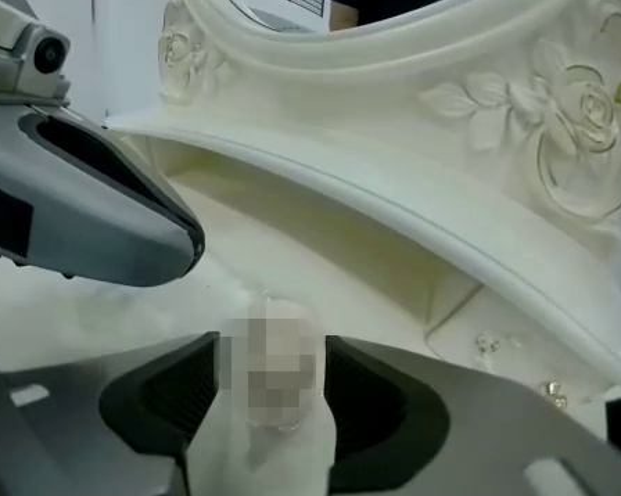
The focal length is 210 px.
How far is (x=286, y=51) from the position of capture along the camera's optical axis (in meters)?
0.16

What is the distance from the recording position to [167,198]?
0.07 metres

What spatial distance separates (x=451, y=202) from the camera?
0.12 metres

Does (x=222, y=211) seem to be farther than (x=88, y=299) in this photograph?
Yes

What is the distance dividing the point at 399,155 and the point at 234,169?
227 mm

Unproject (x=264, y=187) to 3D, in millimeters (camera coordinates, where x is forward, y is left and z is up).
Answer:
(259, 59, 78)

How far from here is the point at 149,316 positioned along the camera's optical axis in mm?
130

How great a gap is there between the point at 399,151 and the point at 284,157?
117mm

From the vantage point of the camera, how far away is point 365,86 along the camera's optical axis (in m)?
0.16

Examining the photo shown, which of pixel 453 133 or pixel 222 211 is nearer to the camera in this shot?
pixel 453 133

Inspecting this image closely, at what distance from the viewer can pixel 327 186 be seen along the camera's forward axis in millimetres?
116

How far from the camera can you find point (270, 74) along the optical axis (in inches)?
7.27

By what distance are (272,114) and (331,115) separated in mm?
80

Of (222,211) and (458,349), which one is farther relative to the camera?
(222,211)

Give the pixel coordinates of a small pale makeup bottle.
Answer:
[273,372]

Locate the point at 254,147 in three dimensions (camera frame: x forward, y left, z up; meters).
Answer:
(0.135, 0.038, 0.072)

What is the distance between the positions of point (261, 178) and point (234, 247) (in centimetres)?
12.9

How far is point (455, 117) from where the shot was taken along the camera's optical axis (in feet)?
0.47
